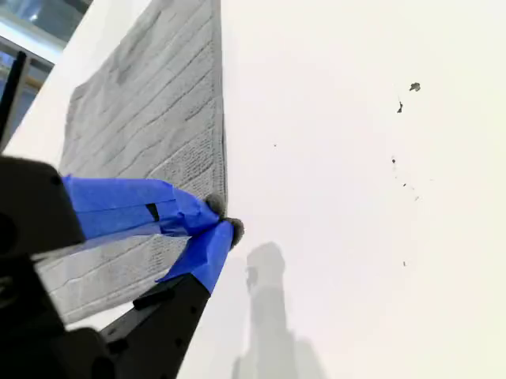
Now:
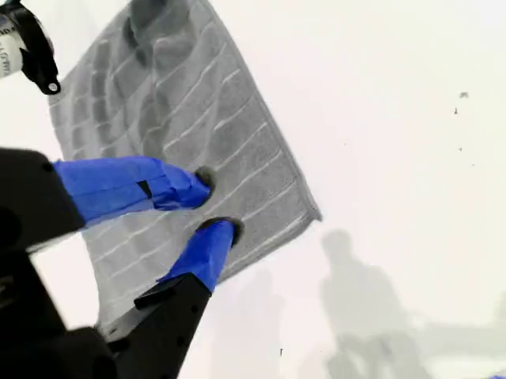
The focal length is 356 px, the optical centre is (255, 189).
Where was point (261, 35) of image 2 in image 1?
[235, 38]
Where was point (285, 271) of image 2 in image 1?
hidden
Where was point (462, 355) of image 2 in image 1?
out of view
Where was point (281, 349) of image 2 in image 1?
out of view
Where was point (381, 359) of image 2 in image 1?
out of view
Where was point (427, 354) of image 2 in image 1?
out of view
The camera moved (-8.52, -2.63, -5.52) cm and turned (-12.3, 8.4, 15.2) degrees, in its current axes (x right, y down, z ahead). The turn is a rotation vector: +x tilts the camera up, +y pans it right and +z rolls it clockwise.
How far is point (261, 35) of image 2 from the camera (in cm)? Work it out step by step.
Same point in image 1: (235, 38)
Lens distortion: small
With the camera's turn undone = (235, 38) rotated by (12.3, -8.4, -15.2) degrees = (120, -48)
Shift in x = 120 - 261 = -141 px
Pixels from centre = 120 - 255 = -135 px
Depth = (focal length · move right - pixels from centre · move ahead) / shift = (356 · (-8.52) - (-135) · (-5.52)) / (-141) = (-3033.12 - 745.2) / (-141) = -3778.32 / (-141) = 26.8 cm
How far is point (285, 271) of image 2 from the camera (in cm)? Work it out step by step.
Same point in image 1: hidden, so can't triangulate
Depth ≈ 25.6 cm
